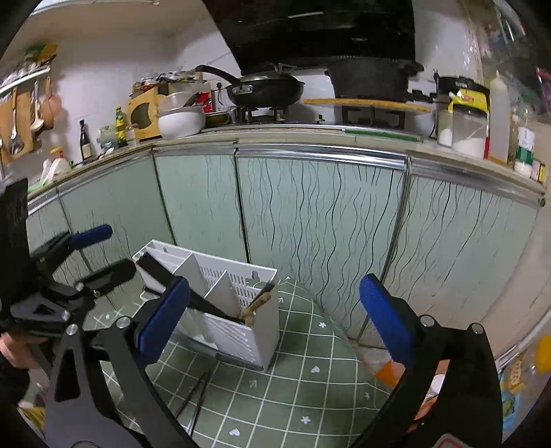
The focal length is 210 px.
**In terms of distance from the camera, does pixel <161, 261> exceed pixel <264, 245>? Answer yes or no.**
no

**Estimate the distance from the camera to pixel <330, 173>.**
Depth: 471 mm.

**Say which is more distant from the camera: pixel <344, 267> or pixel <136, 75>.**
I'd go with pixel <136, 75>.

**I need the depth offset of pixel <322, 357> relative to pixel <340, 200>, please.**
Looks like -172 mm.

